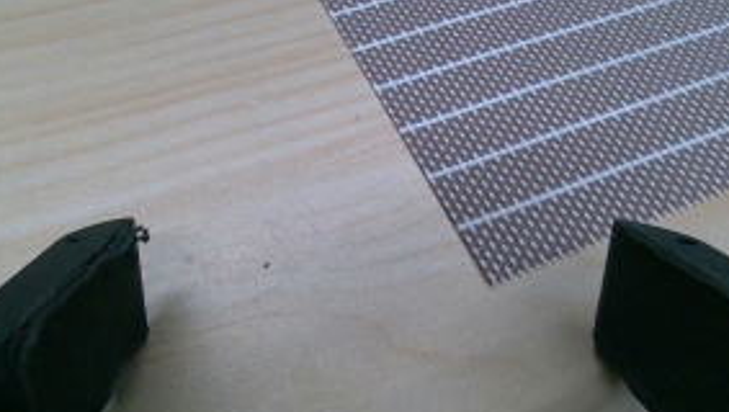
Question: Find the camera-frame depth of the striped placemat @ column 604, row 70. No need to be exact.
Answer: 0.13 meters

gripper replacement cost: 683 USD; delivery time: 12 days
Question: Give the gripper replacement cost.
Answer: 683 USD

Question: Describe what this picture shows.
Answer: A light wooden surface with part of a brown woven mat with pale stripes at the upper right, and two dark gripper fingers at the lower left and right edges.

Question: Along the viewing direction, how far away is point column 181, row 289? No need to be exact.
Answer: 0.10 meters

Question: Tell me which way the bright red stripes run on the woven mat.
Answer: The stripes on the mat are pale white rather than red, and they run diagonally, rising toward the right.

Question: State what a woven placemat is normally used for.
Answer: Protecting a table under dishes

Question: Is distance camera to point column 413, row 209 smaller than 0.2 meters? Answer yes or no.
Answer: yes

